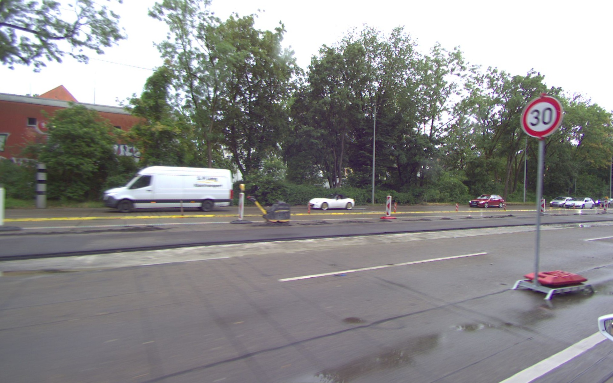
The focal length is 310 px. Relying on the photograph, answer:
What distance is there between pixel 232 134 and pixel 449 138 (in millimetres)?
34901

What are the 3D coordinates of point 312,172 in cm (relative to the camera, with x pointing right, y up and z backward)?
(30, 193, -2961)

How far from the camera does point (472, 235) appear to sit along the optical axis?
35.8ft

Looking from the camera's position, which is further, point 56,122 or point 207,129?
point 207,129

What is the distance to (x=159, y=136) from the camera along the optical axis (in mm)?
22320

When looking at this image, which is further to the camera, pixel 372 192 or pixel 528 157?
pixel 528 157

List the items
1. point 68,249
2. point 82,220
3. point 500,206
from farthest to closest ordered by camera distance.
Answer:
point 500,206
point 82,220
point 68,249

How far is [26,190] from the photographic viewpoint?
19210mm

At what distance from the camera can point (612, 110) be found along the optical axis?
52.5 m

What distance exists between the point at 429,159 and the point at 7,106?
36.4 metres

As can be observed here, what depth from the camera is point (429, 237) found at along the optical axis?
10.1 metres

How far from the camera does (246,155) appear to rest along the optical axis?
26.2 m

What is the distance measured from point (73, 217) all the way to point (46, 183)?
8882 mm

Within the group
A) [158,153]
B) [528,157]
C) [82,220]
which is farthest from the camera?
[528,157]

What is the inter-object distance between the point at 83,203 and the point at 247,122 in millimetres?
12172

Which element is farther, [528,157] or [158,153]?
[528,157]

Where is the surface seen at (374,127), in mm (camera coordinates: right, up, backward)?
(6889, 6719, -33003)

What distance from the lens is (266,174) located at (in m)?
24.9

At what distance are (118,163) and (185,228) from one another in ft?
46.4

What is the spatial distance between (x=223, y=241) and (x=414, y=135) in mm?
27443

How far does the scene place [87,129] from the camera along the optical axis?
18060mm

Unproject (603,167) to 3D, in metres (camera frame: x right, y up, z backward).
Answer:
(55.80, 4.74, -59.61)

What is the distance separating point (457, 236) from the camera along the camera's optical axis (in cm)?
1035
